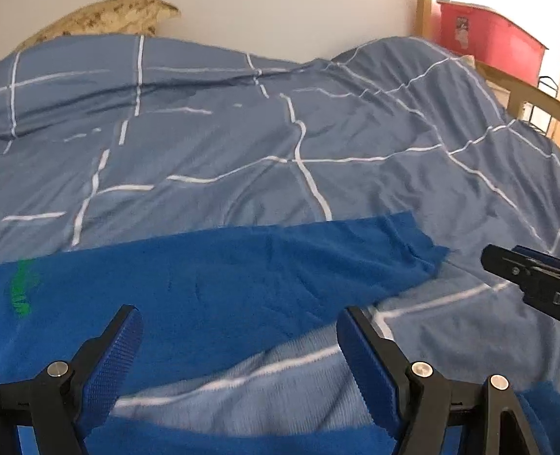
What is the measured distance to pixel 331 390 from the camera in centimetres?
20.0

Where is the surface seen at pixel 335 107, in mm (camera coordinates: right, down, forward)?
(122, -250, 585)

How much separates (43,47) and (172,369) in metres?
0.79

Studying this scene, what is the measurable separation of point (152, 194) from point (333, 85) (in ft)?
2.00

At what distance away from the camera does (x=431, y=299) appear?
25.8cm

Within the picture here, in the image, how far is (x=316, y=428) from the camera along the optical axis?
6.88 inches

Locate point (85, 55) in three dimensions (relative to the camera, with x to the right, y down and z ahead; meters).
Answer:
(-0.449, -0.422, 0.518)

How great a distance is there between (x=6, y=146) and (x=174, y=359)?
0.67 m

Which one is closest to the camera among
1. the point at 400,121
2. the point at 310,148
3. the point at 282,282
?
the point at 282,282

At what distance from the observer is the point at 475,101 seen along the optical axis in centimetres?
61.7

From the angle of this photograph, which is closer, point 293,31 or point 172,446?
point 172,446

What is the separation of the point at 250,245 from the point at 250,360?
0.12m

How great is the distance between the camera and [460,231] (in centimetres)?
34.1

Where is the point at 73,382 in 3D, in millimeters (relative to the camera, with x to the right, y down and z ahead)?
(-53, 42, 57)

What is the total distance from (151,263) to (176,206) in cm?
9.3

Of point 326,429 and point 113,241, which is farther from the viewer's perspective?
point 113,241

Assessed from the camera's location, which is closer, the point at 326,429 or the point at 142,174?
the point at 326,429

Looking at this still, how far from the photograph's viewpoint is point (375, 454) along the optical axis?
0.15 meters

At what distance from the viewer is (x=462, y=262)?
29.9 cm

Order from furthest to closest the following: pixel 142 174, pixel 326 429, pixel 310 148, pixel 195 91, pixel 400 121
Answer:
pixel 195 91, pixel 400 121, pixel 310 148, pixel 142 174, pixel 326 429

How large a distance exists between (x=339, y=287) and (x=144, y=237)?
0.22 meters

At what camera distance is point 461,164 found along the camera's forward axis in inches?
19.05

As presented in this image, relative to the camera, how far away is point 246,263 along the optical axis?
292 millimetres
